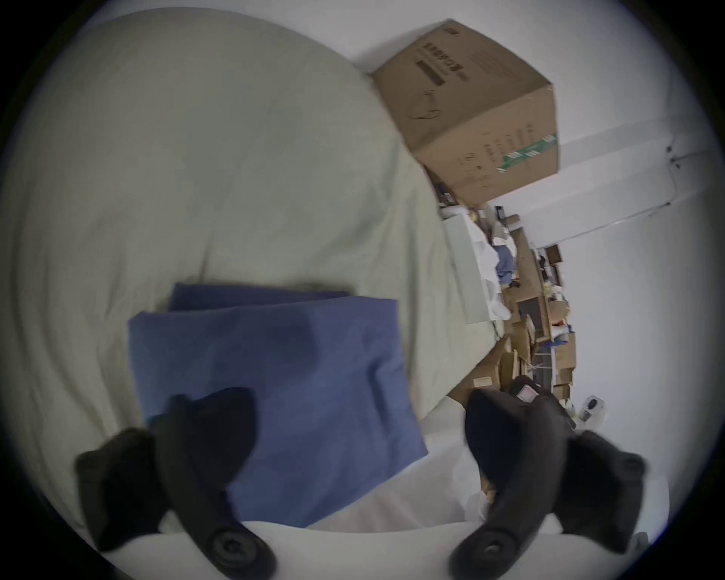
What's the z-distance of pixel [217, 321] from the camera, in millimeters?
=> 108
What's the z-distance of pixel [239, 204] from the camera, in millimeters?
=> 172
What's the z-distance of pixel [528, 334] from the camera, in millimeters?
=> 1274
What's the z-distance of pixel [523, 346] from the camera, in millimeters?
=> 1215
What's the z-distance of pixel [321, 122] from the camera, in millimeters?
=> 289
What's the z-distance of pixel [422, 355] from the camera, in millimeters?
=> 315
